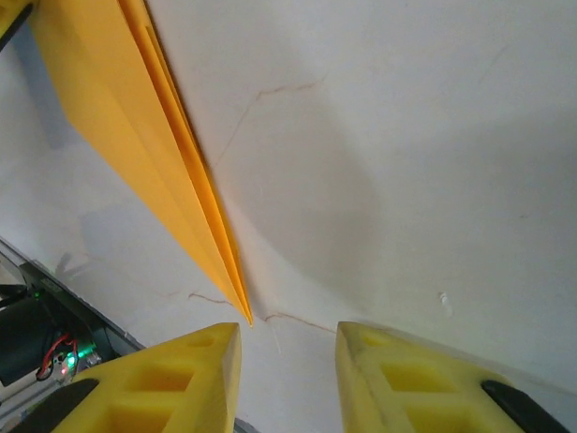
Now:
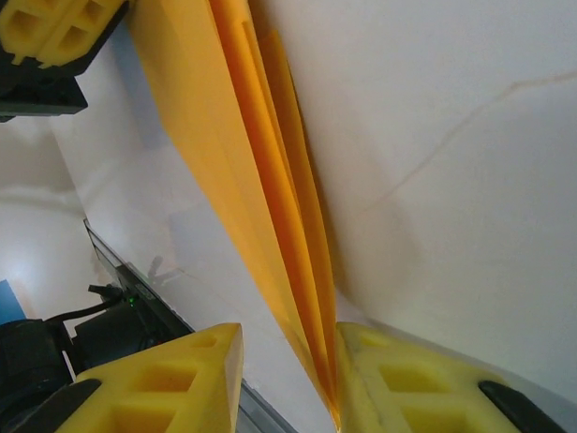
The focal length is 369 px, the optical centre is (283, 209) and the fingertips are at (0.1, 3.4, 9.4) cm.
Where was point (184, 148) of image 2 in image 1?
[96, 140]
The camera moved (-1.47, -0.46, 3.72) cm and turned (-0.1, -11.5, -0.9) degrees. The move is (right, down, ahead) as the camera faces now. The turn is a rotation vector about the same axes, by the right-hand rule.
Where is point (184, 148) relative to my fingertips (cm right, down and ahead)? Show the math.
Match in image 1: (96, 140)
Lens distortion: small
With the camera's turn undone = (96, 140) rotated by (0.1, 11.5, 0.9) degrees = (182, 142)
Shift in y = 142 - 148 = -6 px, too small to triangulate
Depth by eye ≈ 14.9 cm
Right of the camera = (x - centre x) × depth / focal length = (184 - 283) × 14.9 / 369 = -4.0 cm
Down from the camera = (y - centre y) × depth / focal length = (148 - 209) × 14.9 / 369 = -2.5 cm
Offset = (right, down, depth) - fingertips = (-4.0, -2.5, 14.9) - (0.1, 3.4, 9.4) = (-4.1, -5.9, 5.5) cm
Is that point where the fingertips would close? no
